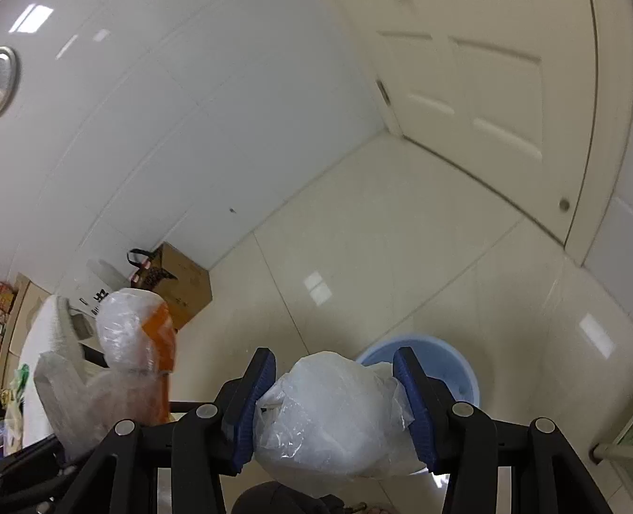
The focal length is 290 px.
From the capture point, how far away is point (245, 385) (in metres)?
0.09

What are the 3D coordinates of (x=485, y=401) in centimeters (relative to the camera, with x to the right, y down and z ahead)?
(40.4, 34.0, 54.7)

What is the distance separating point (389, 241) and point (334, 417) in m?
0.88

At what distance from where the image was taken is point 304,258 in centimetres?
106.1

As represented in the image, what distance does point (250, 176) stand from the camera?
1.14 metres

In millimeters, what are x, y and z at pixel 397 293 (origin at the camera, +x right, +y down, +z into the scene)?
(235, 105, 818)

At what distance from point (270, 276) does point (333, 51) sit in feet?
3.01

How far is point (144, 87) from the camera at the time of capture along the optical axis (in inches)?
28.80

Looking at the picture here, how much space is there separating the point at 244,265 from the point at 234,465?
1.18m

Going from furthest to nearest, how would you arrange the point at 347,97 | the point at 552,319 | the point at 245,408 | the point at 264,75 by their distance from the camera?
the point at 347,97, the point at 264,75, the point at 552,319, the point at 245,408

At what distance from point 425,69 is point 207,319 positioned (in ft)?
4.02

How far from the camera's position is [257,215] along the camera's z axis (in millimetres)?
1270

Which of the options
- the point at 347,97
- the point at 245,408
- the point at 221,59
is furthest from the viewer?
the point at 347,97

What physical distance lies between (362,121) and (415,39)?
1.900 ft

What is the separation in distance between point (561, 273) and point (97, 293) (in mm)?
1657

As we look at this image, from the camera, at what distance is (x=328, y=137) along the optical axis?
1.17m

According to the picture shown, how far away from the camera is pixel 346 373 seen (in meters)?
0.09

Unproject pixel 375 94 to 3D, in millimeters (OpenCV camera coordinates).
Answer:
(233, -681, 1053)

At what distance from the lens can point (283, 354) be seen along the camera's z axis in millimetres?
894

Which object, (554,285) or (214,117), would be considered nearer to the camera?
(554,285)

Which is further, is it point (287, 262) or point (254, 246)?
point (254, 246)

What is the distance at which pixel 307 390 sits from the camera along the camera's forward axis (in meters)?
0.09

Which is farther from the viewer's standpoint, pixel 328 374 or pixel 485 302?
pixel 485 302
